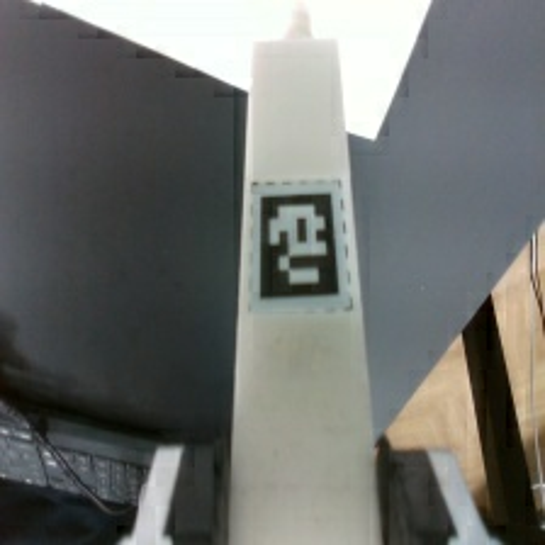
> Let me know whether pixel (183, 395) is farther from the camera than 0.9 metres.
no
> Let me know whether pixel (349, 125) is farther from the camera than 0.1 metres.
yes
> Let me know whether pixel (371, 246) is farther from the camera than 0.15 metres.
yes
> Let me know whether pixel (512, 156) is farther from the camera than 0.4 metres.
no
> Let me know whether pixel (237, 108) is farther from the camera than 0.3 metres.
no
